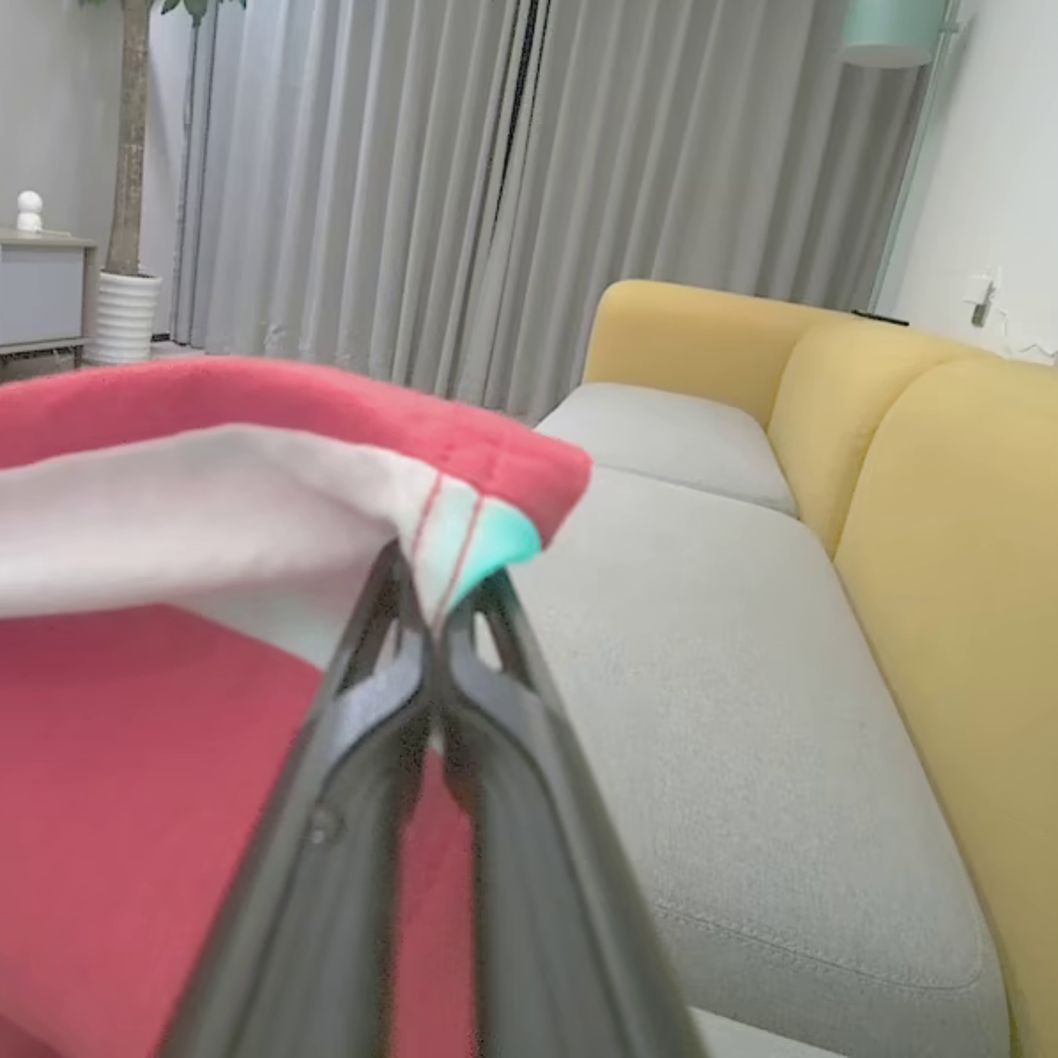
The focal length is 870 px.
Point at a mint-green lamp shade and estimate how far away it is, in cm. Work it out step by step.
Pixel: (896, 16)
Opposite edges: (846, 20), (943, 26)
Size in the image = √((943 − 846)² + (26 − 20)²) = 97 px
Real size ≈ 28.1 cm
Distance = focal length × real size ÷ size in the image = 870 × 28.1 ÷ 97 = 252.0 cm
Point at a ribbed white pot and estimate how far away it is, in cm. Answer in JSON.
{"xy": [124, 291], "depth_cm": 328.8}
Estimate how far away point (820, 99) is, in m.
3.229
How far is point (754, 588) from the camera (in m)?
1.090
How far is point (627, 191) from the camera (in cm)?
348.0
